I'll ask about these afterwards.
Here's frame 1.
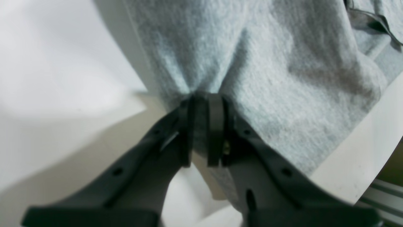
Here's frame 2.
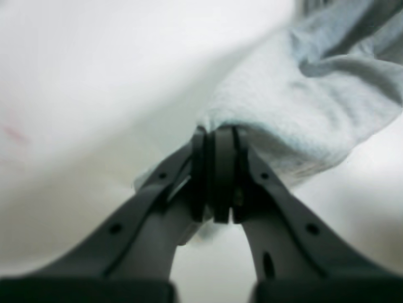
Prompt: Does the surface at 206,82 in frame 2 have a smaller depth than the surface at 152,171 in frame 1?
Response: no

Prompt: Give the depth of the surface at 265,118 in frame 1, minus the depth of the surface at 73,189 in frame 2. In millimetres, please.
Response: -166 mm

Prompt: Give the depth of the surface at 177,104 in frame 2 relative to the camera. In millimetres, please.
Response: approximately 340 mm

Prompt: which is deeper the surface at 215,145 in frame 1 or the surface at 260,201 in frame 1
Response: the surface at 215,145 in frame 1

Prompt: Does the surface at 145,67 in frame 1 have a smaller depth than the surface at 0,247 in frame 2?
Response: yes

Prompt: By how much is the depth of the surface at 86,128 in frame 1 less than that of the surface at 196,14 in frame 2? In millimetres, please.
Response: 288 mm

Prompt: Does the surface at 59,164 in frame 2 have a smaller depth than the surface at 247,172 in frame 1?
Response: no

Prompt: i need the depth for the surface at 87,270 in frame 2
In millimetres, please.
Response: approximately 52 mm

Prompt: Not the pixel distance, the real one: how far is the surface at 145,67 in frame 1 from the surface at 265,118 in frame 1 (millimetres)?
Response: approximately 97 mm

